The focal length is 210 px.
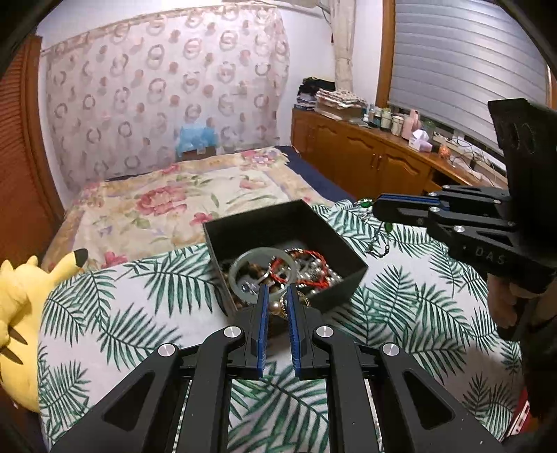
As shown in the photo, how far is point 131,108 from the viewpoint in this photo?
1.236m

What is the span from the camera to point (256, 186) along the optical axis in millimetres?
1009

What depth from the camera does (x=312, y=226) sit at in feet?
0.856

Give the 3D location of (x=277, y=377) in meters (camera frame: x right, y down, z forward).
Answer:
(-0.001, 0.124, 0.162)

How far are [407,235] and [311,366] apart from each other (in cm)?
33.4

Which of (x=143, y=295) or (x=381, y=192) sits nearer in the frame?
(x=143, y=295)

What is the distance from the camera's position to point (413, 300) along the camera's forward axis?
0.739 ft

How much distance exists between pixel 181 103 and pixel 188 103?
64mm

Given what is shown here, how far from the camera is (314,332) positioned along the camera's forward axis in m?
0.079

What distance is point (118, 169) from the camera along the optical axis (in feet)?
4.861

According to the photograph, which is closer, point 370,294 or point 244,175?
point 370,294

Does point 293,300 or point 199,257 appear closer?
point 293,300

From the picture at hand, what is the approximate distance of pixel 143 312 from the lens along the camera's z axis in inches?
7.65

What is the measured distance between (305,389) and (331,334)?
122 mm

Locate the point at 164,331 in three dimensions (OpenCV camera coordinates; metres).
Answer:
(-0.117, 0.097, 0.182)

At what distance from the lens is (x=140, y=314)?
0.191 metres

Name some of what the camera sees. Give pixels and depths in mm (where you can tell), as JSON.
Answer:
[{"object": "jade bangle", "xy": [264, 270]}, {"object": "black box", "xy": [343, 289], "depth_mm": 192}]

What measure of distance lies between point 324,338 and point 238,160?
1301 mm
